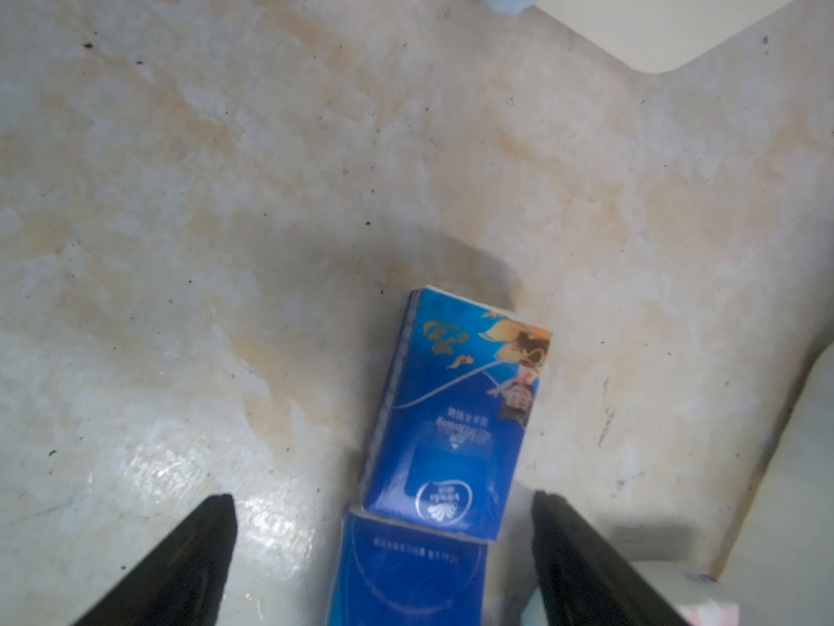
how much do we shift the wrist sideways to center the fingers on the blue packet at 452,416
Measure in inches. Leave out the unit. Use signs: + is right.
Answer:
+0.8
